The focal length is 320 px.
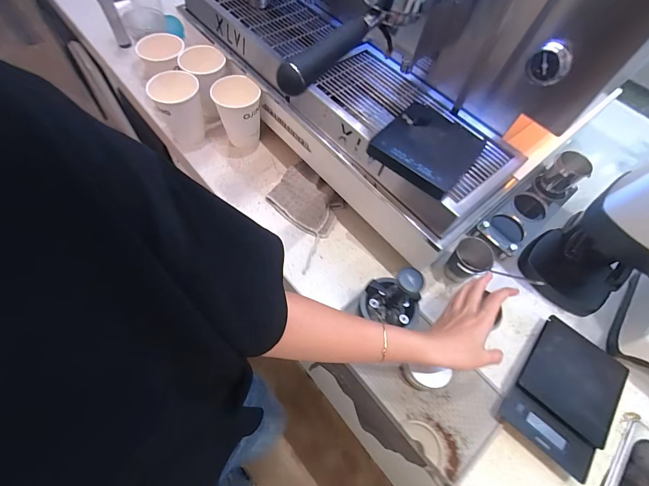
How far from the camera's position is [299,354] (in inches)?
13.74

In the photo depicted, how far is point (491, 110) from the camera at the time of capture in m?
0.530

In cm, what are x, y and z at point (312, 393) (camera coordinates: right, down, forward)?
(-4.3, 52.0, 111.0)

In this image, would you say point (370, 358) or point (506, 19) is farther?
point (506, 19)

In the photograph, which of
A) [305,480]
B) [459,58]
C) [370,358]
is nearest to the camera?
[370,358]

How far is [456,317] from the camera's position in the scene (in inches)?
16.07

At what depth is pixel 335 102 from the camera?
0.500 metres

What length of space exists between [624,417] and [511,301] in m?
0.208

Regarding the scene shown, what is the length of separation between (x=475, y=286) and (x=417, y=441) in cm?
22.1

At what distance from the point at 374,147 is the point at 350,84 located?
167mm

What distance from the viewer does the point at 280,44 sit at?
1.849ft

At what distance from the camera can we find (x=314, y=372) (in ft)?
3.635

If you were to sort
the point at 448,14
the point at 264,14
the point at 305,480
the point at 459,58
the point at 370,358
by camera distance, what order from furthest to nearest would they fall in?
the point at 305,480
the point at 264,14
the point at 459,58
the point at 448,14
the point at 370,358

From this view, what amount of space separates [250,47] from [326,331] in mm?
523

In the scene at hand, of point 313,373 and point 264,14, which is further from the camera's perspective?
point 313,373

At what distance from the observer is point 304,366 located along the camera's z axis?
111.2 centimetres

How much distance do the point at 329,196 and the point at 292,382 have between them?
79.2cm

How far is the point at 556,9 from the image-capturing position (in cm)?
41.3

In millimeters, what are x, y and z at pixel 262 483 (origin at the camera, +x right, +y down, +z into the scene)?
(-194, 758, 1012)

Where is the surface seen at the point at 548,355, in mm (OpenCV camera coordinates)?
(324, 163, 466)

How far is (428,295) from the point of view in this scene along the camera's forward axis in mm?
531

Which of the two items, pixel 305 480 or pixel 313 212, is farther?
pixel 305 480

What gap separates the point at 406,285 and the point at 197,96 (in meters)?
0.501
